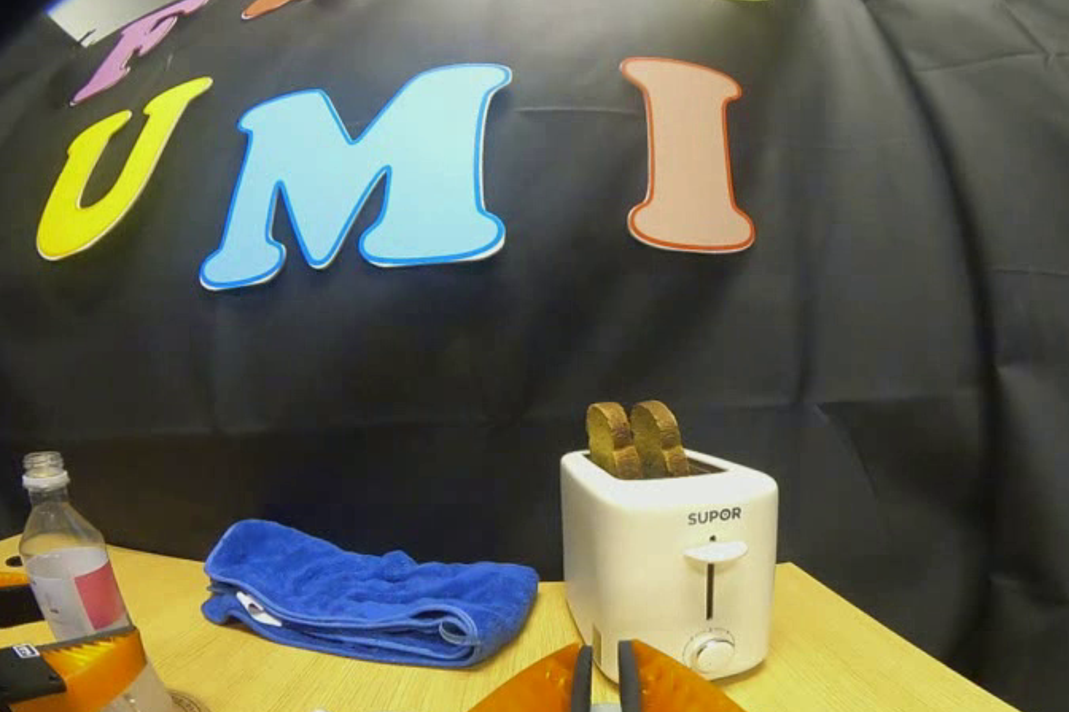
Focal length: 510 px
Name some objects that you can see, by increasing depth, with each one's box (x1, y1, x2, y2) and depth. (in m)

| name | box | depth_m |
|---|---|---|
| white toaster | [560, 450, 778, 680] | 0.295 |
| toasted bread slice | [585, 402, 641, 480] | 0.375 |
| toasted bread slice | [630, 400, 692, 477] | 0.382 |
| blue towel | [202, 520, 539, 668] | 0.397 |
| colorful letter cutout | [200, 64, 511, 291] | 0.449 |
| colorful letter cutout | [620, 57, 756, 253] | 0.521 |

